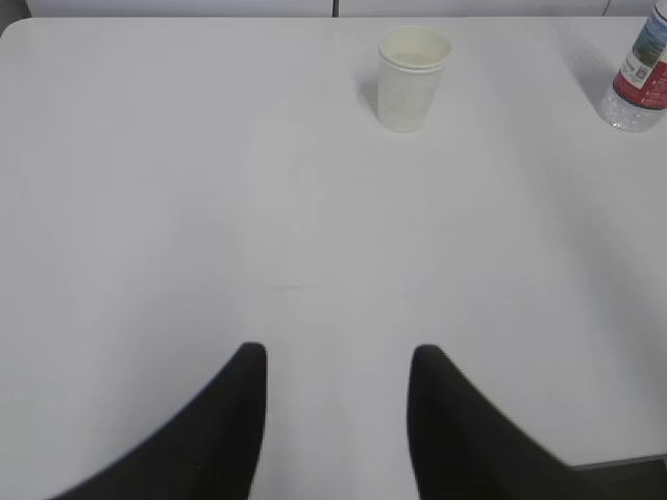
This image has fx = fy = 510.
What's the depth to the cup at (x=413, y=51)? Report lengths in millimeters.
526 mm
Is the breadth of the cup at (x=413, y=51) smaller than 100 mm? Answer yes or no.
Yes
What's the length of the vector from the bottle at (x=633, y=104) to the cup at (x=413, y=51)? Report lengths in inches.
9.2 in
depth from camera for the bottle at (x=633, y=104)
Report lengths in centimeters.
53.2 cm
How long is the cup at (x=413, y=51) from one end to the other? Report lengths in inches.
4.0 in
